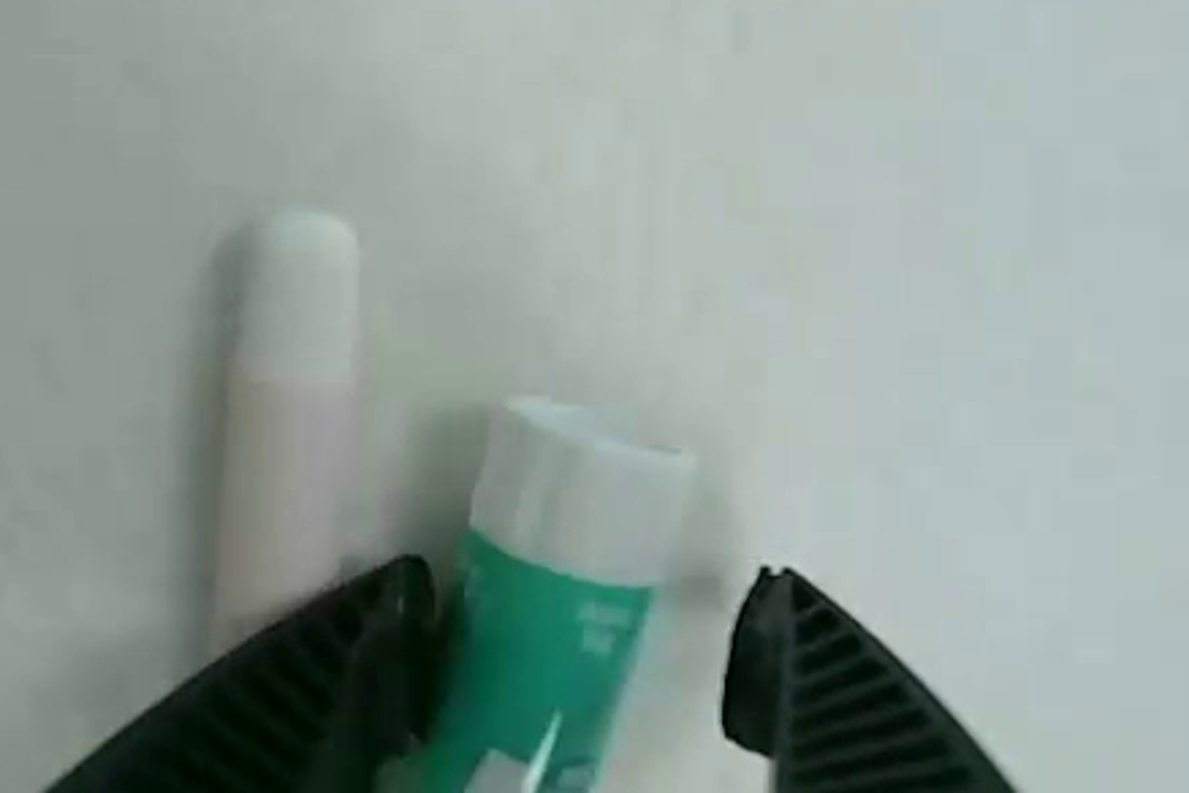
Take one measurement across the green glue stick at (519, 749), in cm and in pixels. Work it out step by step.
Actual size ≈ 2.0 cm
Edge pixels: (431, 723), (600, 774)
Size in the image = √((600 - 431)² + (774 - 723)²) = 177 px
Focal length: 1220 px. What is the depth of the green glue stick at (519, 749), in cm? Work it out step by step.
Depth = focal length · actual size / size in the image = 1220 · 2.0 / 177 = 13.8 cm
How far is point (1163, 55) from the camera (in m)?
0.147
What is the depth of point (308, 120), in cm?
13.3
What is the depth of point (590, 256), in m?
0.140
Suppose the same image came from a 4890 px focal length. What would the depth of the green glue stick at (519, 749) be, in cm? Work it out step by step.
Depth = focal length · actual size / size in the image = 4890 · 2.0 / 177 = 55.3 cm
